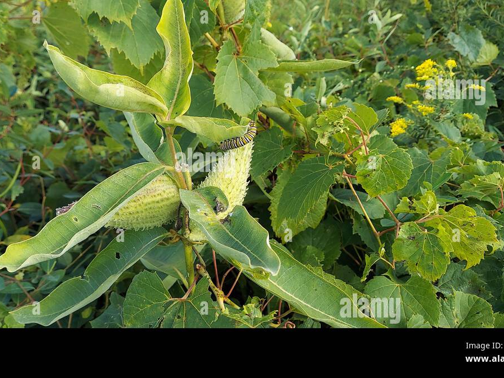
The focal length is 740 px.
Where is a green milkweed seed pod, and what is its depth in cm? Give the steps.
Position in the image: (229, 181)
Endpoints: (199, 240), (248, 143)
Size in the image = sqrt((248 - 199)^2 + (240 - 143)^2) = 109 px
Actual size ≈ 9.5 cm
Depth = focal length * actual size / size in the image = 740 * 9.5 / 109 = 64.5 cm
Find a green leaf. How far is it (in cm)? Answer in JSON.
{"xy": [80, 218], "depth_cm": 57.9}
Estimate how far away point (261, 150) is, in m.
0.777
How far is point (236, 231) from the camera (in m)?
0.581
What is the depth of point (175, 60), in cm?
59.4
